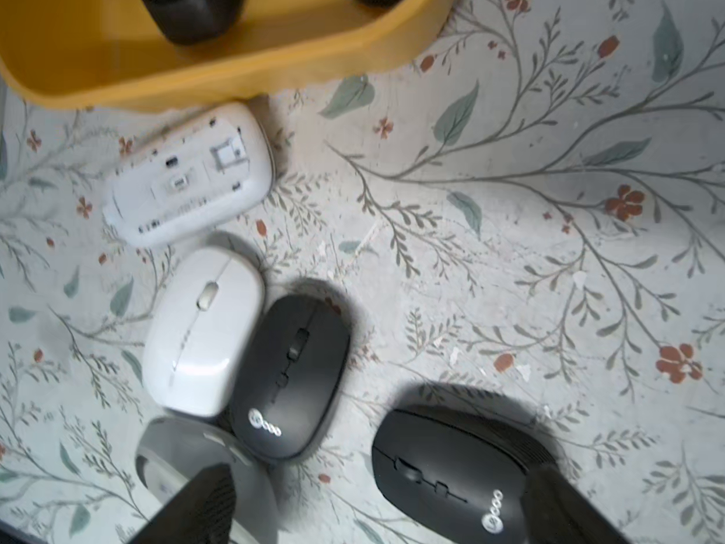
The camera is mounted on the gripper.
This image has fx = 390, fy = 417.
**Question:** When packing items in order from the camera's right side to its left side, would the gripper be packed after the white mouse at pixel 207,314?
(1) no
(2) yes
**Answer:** 1

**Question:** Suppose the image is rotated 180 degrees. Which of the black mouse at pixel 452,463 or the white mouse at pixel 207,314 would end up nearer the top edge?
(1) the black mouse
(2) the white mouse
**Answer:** 1

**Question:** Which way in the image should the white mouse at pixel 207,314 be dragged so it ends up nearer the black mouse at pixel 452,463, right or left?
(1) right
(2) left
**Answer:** 1

